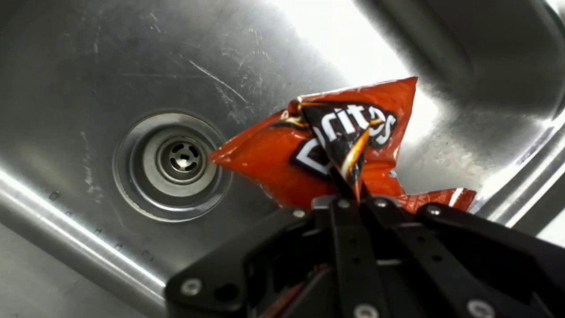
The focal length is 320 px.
Does dragging the round drain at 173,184 rightward take it away from the middle of the image?
Answer:
No.
A person stands in front of the camera, facing it. Which of their hands, left or right, is farther from the round drain?
Answer:
Left.
Where should a highlight box go to cover the basin at 138,77, right or left?
Answer:
Left.
